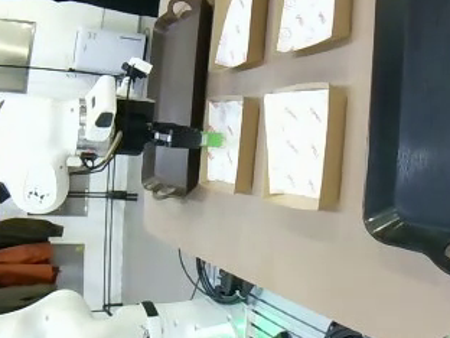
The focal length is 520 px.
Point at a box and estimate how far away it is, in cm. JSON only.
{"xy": [302, 162], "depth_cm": 63.2}
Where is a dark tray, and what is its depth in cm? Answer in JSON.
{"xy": [179, 58], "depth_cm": 102.1}
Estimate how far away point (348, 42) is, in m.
0.584
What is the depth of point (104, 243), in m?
4.103
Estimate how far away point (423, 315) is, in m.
0.483
